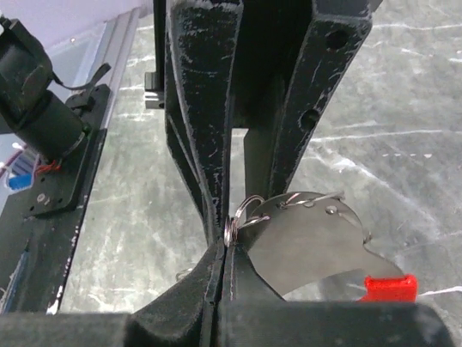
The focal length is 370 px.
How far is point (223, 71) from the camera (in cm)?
12.5
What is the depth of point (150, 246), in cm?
32.6
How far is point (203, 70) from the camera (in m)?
0.124
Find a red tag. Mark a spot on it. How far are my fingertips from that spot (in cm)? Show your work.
Where the fingertips would meet: at (229, 251), depth: about 14.9 cm
Red tag: at (395, 289), depth: about 15.2 cm
Forward = object depth - fingertip depth = 15.2 - 14.9 = 0.3 cm
Right of the fingertips: about 6.8 cm
Down from the fingertips: about 1.6 cm
Distance = sqrt(forward^2 + right^2 + down^2) = sqrt(0.3^2 + 6.8^2 + 1.6^2) = 7.0 cm
